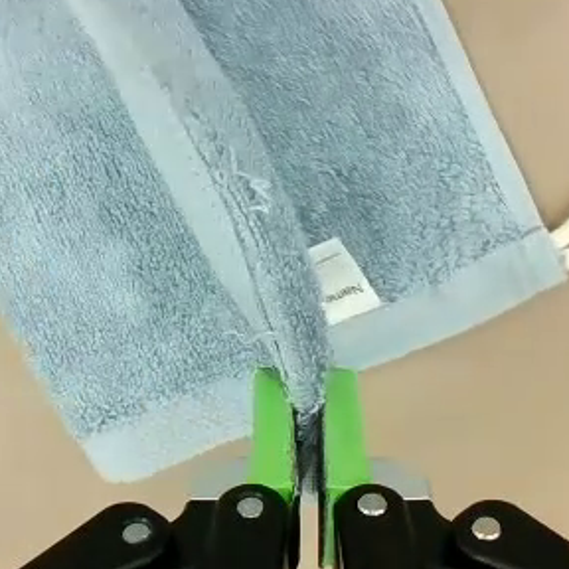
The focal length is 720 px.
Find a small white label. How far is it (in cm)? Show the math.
Position in the image: (350, 297)
Edges: (328, 240), (355, 314)
Span in the image = sqrt((355 - 328)^2 + (314 - 240)^2) = 79 px
Real span: about 2.6 cm
Depth = focal length * real span / span in the image = 720 * 2.6 / 79 = 23.7 cm
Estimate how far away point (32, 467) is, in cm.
26.1
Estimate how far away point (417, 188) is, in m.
0.21
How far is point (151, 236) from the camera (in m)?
0.23
